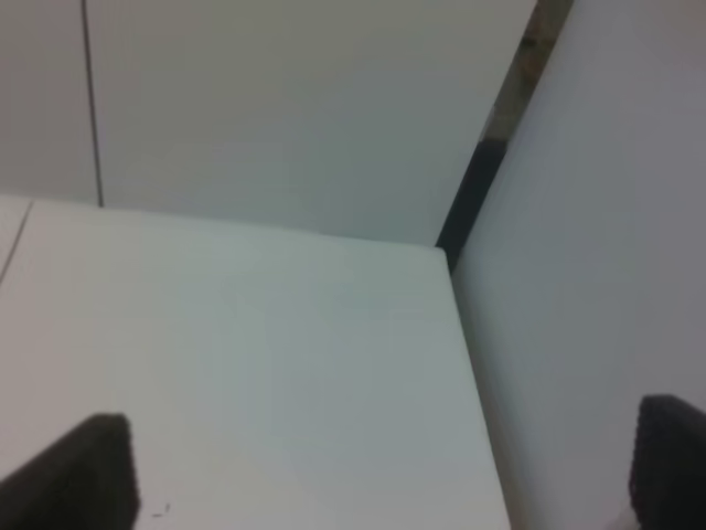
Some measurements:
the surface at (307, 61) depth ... 67 cm.
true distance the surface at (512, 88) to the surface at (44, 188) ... 54 cm.
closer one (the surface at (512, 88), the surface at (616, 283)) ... The surface at (616, 283).
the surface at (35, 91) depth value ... 68 cm.
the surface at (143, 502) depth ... 55 cm.
